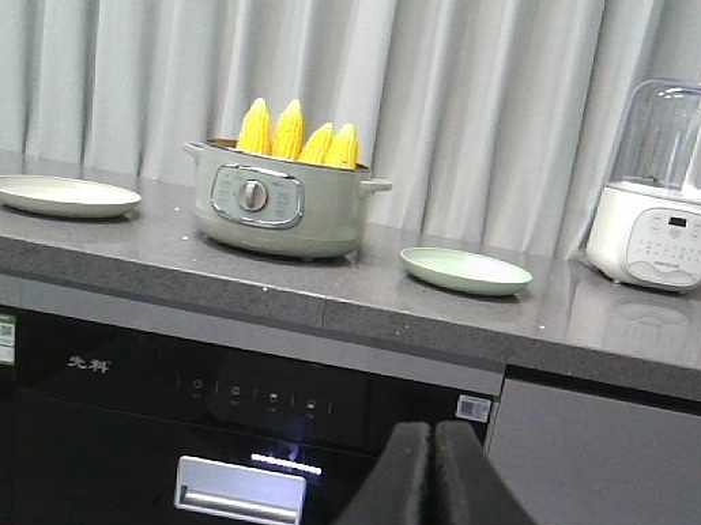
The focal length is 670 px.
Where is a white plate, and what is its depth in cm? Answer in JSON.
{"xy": [49, 196], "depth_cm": 98.3}
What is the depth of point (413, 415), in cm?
84.0
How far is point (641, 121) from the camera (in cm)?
129.2
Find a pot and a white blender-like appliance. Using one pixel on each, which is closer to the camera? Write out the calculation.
Pot: at (262, 203), depth ≈ 86.8 cm
White blender-like appliance: at (651, 238), depth ≈ 118.1 cm
Compare the depths: 86.8 < 118.1
Closer: pot
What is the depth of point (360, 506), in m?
0.088
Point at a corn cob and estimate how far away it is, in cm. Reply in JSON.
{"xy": [291, 123], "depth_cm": 104.8}
